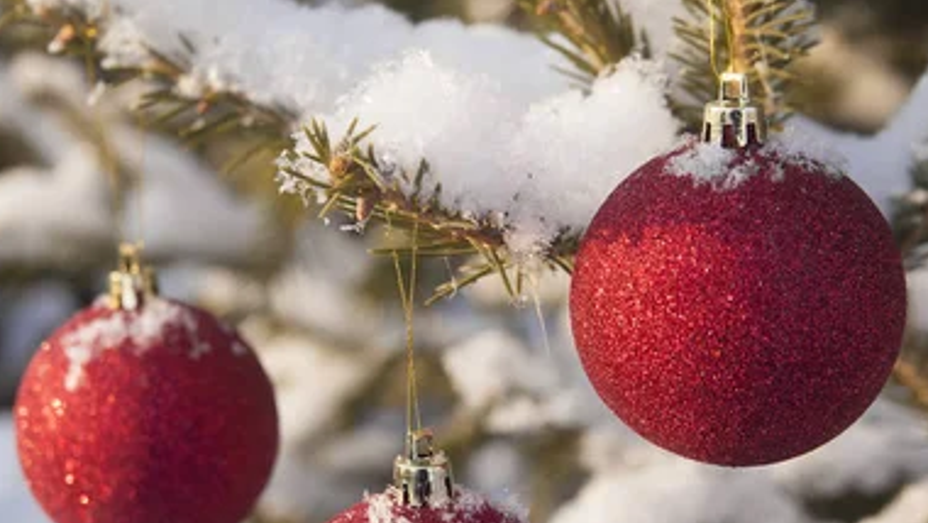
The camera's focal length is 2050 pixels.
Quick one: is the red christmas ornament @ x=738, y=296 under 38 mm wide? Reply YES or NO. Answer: NO
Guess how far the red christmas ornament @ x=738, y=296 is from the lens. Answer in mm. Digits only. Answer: 334
